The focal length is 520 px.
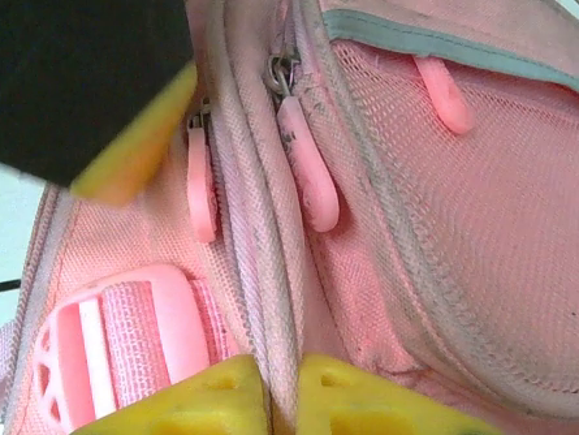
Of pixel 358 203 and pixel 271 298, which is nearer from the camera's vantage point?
pixel 271 298

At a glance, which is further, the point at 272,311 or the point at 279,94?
the point at 279,94

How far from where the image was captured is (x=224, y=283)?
9.8 cm

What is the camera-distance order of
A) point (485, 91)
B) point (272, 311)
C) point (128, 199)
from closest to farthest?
point (272, 311) < point (128, 199) < point (485, 91)

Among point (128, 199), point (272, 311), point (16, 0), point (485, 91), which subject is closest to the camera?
point (16, 0)

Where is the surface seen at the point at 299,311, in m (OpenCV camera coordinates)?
(0.002, 0.016, 0.088)

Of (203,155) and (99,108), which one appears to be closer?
(99,108)

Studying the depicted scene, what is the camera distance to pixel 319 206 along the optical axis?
10.4 centimetres

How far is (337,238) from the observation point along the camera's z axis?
0.362 ft

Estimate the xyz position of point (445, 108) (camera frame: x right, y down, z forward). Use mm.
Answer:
(43, -30, 142)

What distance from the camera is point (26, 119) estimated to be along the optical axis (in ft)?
0.237

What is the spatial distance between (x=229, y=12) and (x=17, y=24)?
69mm

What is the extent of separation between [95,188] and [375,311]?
6.2 centimetres

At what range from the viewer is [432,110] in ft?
0.473

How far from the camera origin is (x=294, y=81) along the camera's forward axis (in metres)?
0.118

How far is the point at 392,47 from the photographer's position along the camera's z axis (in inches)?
5.41

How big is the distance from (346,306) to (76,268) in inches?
2.59

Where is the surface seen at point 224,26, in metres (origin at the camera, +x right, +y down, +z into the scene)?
(-0.016, -0.046, 0.121)

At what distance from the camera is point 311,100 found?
114mm

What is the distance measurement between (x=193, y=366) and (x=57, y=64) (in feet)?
0.199

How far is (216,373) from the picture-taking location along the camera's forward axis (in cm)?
8.3

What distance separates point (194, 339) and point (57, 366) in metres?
0.030
